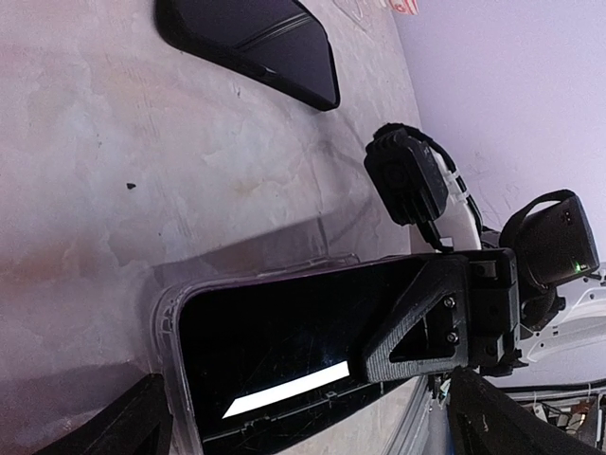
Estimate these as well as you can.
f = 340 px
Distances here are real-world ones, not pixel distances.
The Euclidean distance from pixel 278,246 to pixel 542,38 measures 29.8 in.
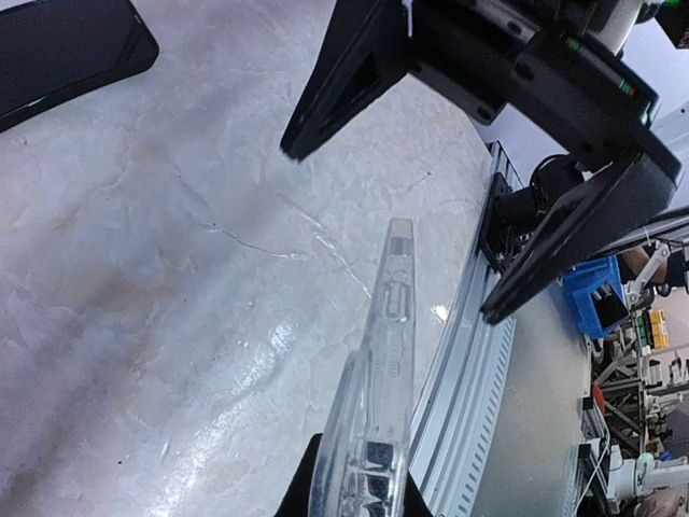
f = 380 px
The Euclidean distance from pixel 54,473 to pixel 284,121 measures 10.2 in.
